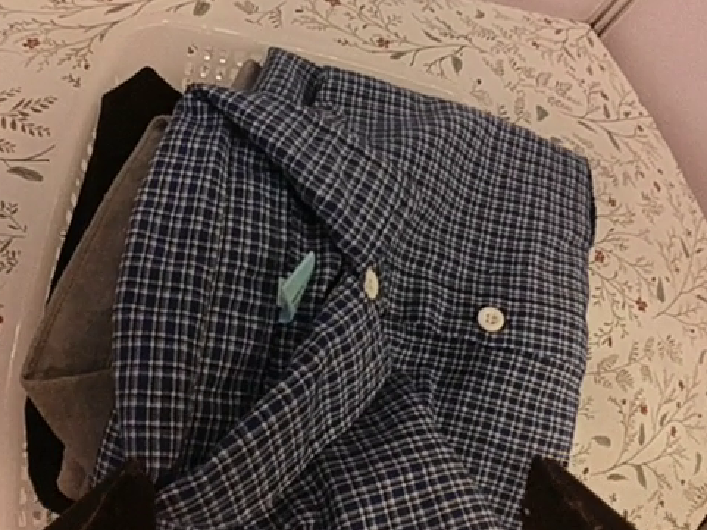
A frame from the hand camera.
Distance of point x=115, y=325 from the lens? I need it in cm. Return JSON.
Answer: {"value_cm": 14.9}
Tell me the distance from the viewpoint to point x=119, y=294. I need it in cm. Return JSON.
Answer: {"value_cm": 15.3}
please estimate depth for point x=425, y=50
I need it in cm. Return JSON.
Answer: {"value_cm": 51.1}
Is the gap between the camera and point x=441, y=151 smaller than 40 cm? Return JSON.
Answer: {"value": true}
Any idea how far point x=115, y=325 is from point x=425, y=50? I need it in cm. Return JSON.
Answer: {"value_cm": 46.9}
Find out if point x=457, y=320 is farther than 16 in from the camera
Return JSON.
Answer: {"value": false}
